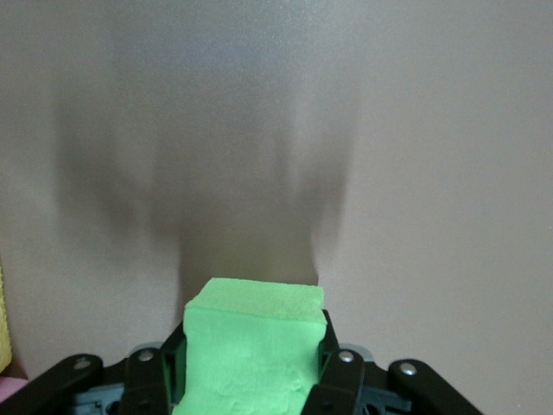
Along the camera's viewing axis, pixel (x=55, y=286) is 168 mm out.
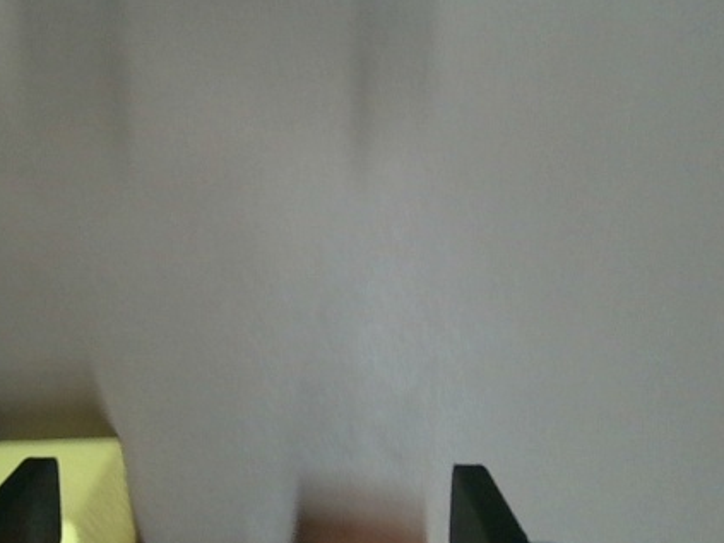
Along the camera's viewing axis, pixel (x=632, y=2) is 262 mm out.
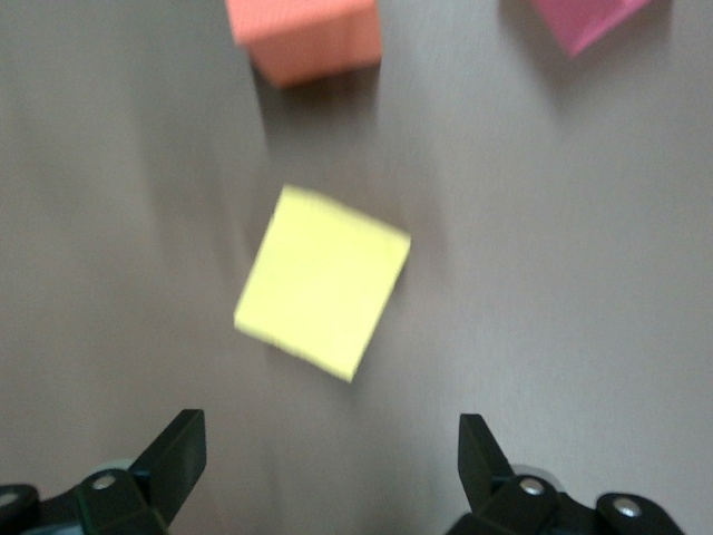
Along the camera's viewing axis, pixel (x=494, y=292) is 236 mm out.
